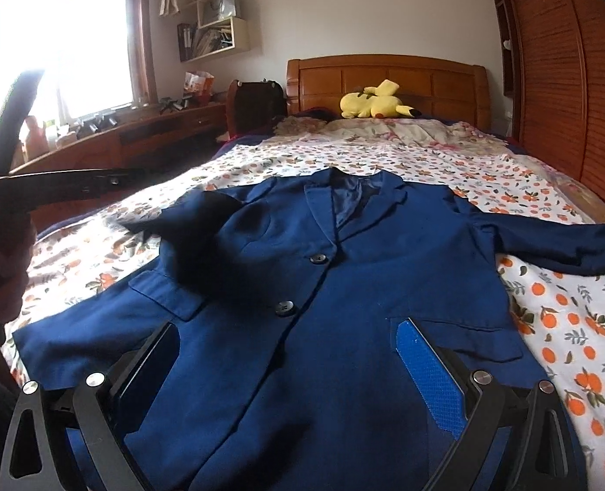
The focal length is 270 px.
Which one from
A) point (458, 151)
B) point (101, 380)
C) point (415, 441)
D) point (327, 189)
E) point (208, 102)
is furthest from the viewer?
point (208, 102)

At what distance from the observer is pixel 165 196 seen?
2.164 ft

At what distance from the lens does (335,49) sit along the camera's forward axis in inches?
63.52

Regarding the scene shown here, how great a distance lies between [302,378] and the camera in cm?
17.9

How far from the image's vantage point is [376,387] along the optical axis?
16.2 centimetres

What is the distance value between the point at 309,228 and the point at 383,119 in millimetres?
1349

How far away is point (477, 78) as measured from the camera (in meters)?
1.309

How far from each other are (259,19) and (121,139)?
1.542 m

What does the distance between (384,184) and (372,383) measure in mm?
472

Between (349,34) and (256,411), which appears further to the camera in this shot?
(349,34)

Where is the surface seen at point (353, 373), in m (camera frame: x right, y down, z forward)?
(0.038, 0.092, 0.176)

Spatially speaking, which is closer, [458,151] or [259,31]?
[458,151]

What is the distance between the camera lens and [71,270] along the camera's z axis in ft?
1.129

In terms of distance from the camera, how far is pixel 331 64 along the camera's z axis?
163.5cm

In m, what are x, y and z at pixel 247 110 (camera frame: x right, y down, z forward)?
(-0.301, -0.765, 1.354)

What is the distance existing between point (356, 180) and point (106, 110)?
1.677 meters

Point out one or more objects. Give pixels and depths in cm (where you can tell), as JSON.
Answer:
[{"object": "wooden desk", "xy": [136, 137], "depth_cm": 118.5}, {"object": "wooden headboard", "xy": [416, 79], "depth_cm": 147.1}, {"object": "navy blue blazer", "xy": [333, 281], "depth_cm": 29.2}, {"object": "orange-print sheet", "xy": [573, 320]}, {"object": "yellow plush toy", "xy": [372, 104], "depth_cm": 149.1}]

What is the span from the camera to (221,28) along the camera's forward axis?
5.149 feet
